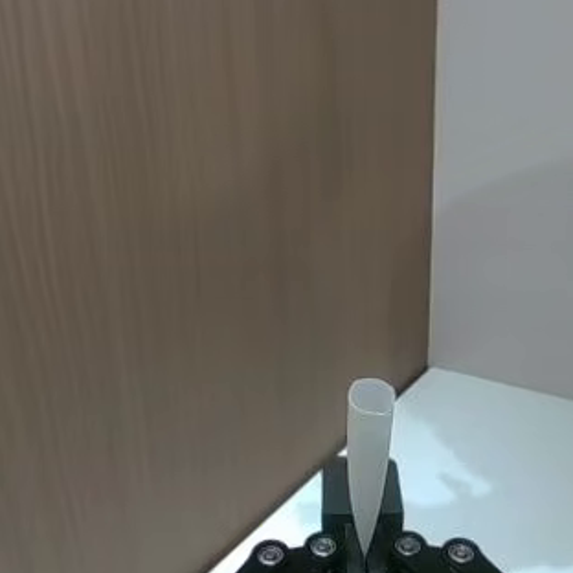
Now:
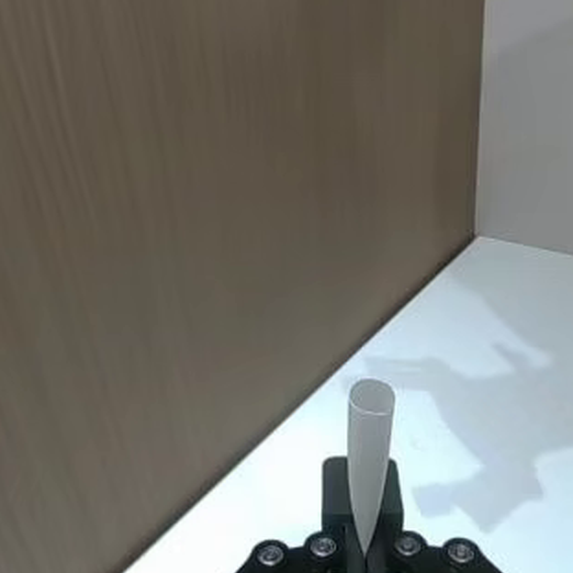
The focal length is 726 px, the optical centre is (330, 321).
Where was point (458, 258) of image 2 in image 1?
[411, 387]
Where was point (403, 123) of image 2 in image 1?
[357, 269]
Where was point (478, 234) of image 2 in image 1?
[431, 365]
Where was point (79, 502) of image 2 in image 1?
out of view
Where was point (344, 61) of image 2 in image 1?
[302, 219]
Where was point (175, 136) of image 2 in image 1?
[147, 290]
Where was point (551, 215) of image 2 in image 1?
[498, 350]
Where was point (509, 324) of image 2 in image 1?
[456, 452]
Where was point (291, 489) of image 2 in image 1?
out of view
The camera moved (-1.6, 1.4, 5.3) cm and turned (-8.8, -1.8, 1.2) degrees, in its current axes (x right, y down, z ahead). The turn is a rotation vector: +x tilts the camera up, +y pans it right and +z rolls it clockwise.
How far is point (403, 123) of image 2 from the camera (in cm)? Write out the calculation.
Same point in image 1: (357, 269)
Lens distortion: small
Without the rotation = (357, 269) rotated by (8.8, 1.8, -1.2) degrees = (379, 154)
Disparity in y = 154 − 123 = 31 px
Pixels from centre = 154 − 321 = -167 px
Depth = (focal length × move down − pixels from centre × move ahead) ÷ disparity = (726 × 1.4 − (-167) × 5.3) ÷ 31 = (1016.4 − (-885.1)) ÷ 31 = 1901.5 ÷ 31 = 61.3 cm
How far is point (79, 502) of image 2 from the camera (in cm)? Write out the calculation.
Same point in image 1: out of view, so can't triangulate
Depth by eye ≈ 39.9 cm
